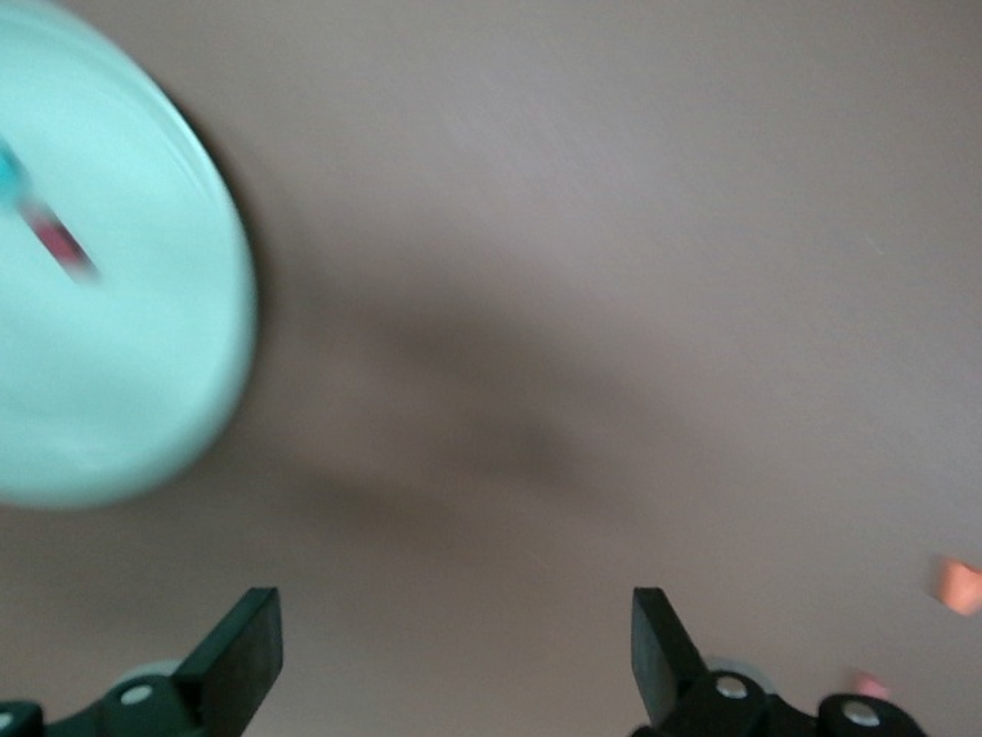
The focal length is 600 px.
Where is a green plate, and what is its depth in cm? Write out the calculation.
Position in the image: (109, 307)
Endpoints: (128, 59), (128, 496)
Span in the image = 496 - 59 = 437 px
Actual span ≈ 19.3 cm
Distance from the camera = focal length · actual span / span in the image = 600 · 19.3 / 437 = 26.5 cm
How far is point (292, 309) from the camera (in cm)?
26.5
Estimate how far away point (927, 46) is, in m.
0.239
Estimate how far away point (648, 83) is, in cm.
24.2
